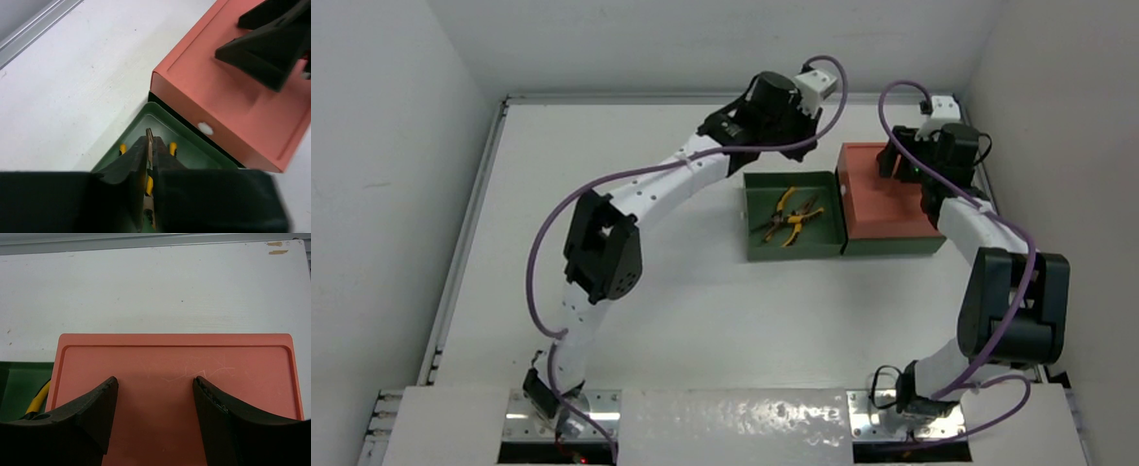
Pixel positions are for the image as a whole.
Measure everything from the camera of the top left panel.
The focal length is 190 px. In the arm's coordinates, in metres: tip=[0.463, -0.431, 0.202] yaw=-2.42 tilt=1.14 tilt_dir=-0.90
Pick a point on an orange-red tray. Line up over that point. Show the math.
Orange-red tray: pixel (218, 97)
Where the gripper would land: (142, 155)
Error right in the image ≈ 0.082 m
Error up in the image ≈ 0.057 m
Image right, in the arm's axes = (cos(yaw), sin(yaw)) = (cos(-2.42), sin(-2.42)) = (-0.751, -0.661)
Image up, in the arm's axes = (-sin(yaw), cos(yaw)) = (0.661, -0.751)
Move = error right × image right + error up × image up = 0.082 × (-0.751, -0.661) + 0.057 × (0.661, -0.751) = (-0.024, -0.097) m
Target = tip + move = (0.463, -0.431) + (-0.024, -0.097) = (0.439, -0.528) m
Distance to move = √((-0.024)² + (-0.097)²) = 0.100 m
Lined up before the move (within 0.02 m)? 0.100 ≥ 0.02, so no
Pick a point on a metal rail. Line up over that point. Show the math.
Metal rail: pixel (34, 29)
Where the gripper would land: (142, 155)
Error right in the image ≈ -0.209 m
Error up in the image ≈ 0.232 m
Image right, in the arm's axes = (cos(yaw), sin(yaw)) = (cos(-2.42), sin(-2.42)) = (-0.751, -0.661)
Image up, in the arm's axes = (-sin(yaw), cos(yaw)) = (0.661, -0.751)
Move = error right × image right + error up × image up = -0.209 × (-0.751, -0.661) + 0.232 × (0.661, -0.751) = (0.310, -0.036) m
Target = tip + move = (0.463, -0.431) + (0.310, -0.036) = (0.773, -0.467) m
Distance to move = √(0.310² + (-0.036)²) = 0.312 m
Lined up before the move (within 0.02 m)? 0.312 ≥ 0.02, so no
